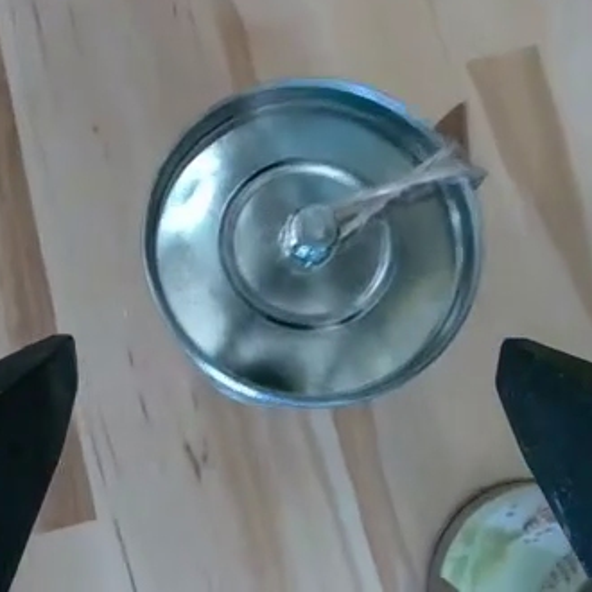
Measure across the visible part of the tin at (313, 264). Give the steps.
Actual span ≈ 7.7 cm
Endpoints: (313, 79), (313, 406)
Apparent span = 406 - 79 = 327 px
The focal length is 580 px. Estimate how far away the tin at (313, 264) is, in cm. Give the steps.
Distance = focal length * actual span / apparent span = 580 * 7.7 / 327 = 13.7 cm
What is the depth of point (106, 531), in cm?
20.2
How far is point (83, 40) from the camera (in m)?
0.246
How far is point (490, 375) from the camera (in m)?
0.213
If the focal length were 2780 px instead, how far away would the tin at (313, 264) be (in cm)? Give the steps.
Distance = focal length * actual span / apparent span = 2780 * 7.7 / 327 = 65.5 cm
